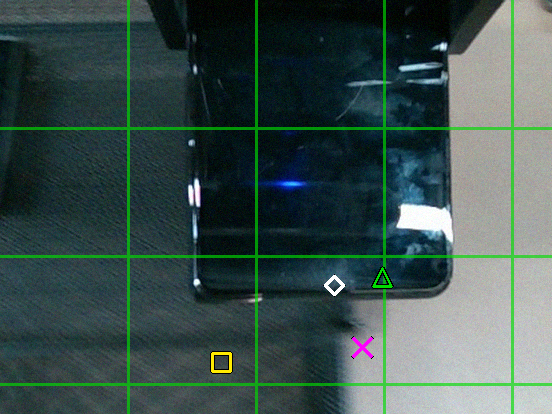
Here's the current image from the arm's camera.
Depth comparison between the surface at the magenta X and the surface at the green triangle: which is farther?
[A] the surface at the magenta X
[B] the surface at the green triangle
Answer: [A]
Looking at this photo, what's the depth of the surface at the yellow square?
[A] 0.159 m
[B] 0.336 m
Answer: [B]
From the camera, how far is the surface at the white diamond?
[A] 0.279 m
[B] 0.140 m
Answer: [B]
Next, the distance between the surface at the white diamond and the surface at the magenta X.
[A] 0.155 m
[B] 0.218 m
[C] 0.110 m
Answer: [B]
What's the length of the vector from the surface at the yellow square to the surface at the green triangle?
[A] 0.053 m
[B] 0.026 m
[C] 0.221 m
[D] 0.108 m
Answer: [C]
